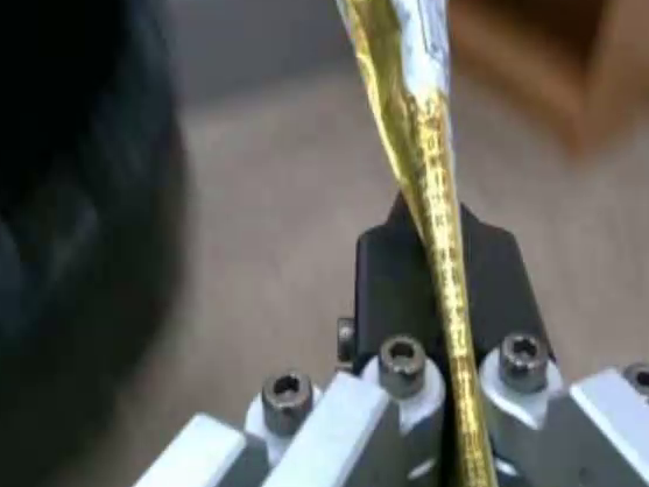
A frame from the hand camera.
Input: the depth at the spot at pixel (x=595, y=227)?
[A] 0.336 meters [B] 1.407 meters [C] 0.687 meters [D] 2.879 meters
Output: [C]
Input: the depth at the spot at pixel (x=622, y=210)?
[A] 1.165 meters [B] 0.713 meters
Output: [B]
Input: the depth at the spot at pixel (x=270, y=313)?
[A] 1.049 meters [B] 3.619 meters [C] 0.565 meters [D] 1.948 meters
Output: [C]
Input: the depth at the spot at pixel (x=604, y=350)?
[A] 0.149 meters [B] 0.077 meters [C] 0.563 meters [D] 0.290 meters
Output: [C]
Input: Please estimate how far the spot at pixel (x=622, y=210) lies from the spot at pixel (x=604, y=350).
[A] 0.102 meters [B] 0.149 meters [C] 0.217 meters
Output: [C]
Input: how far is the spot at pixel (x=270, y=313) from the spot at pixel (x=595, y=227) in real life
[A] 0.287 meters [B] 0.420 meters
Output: [B]
